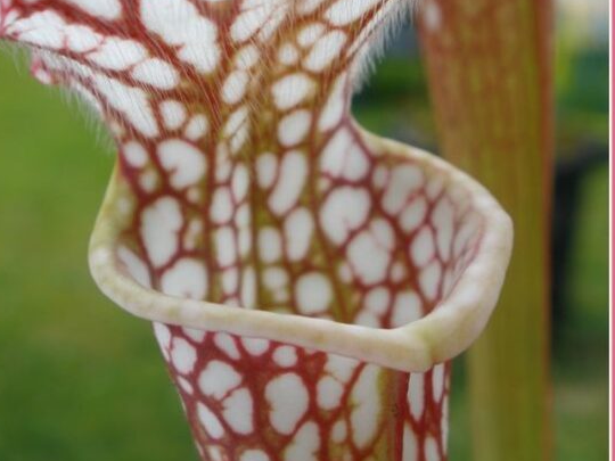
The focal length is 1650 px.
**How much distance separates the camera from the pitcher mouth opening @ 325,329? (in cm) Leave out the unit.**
19.1

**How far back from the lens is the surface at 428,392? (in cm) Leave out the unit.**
19.6

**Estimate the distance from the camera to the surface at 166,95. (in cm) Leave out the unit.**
19.7

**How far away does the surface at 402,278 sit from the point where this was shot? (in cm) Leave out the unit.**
20.4

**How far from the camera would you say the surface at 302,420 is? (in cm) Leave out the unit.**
19.5

